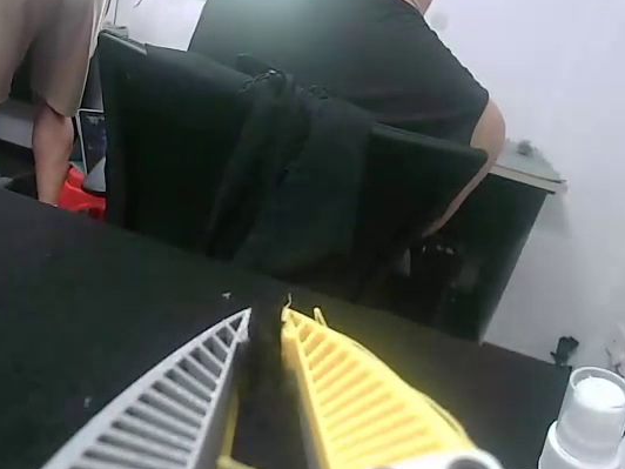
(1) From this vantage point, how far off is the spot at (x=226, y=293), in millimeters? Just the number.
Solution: 463
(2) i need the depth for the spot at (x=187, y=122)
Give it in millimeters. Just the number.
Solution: 595
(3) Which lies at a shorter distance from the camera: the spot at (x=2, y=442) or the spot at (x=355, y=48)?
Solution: spot at (x=2, y=442)
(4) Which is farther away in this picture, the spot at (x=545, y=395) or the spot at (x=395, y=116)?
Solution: spot at (x=395, y=116)
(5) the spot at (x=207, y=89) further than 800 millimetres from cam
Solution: nope
